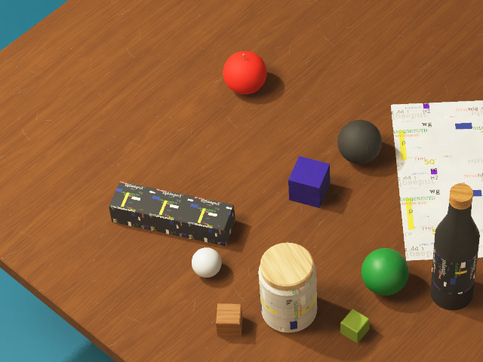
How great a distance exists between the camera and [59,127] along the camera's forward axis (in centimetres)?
239.5

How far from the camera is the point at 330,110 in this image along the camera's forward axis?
2387 millimetres

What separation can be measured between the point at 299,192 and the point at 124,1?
0.52m

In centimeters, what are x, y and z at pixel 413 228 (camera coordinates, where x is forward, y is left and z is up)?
(223.8, -25.2, -6.9)

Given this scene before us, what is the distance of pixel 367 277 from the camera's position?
213.3cm

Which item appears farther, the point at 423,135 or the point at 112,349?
the point at 423,135

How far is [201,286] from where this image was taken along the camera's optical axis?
2.19m

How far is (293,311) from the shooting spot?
209.1cm

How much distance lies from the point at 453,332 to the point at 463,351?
3.2cm

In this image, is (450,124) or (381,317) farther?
(450,124)

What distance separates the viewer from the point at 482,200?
2.26m

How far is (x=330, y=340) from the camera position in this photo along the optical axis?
212.7 cm

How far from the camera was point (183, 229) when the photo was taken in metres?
2.23

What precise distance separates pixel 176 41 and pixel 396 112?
38.6cm

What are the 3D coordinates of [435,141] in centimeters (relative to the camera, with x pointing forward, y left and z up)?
(233.7, -29.5, 6.0)

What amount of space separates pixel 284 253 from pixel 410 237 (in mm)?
239

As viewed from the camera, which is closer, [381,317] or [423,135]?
[381,317]
